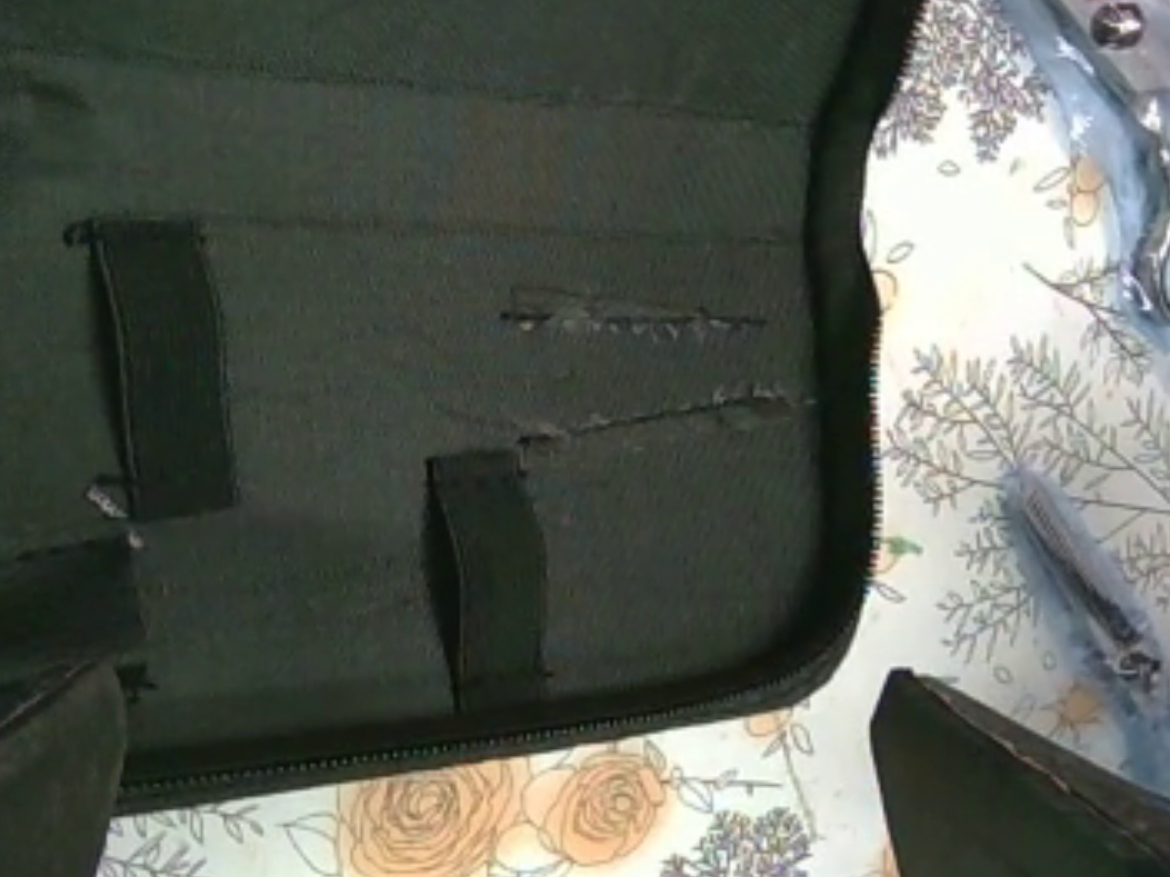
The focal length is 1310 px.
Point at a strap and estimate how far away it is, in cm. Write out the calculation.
Pixel: (481, 515)
Edge pixels: (484, 455), (493, 708)
Size in pixels = √((493 − 484)² + (708 − 455)²) = 253 px
True size ≈ 4.1 cm
Distance from the camera = focal length × true size / size in pixels = 1310 × 4.1 / 253 = 21.2 cm
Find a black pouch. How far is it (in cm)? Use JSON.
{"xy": [311, 298], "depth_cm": 19.8}
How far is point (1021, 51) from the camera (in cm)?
26.1
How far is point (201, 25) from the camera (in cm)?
18.1
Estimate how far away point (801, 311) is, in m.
0.241
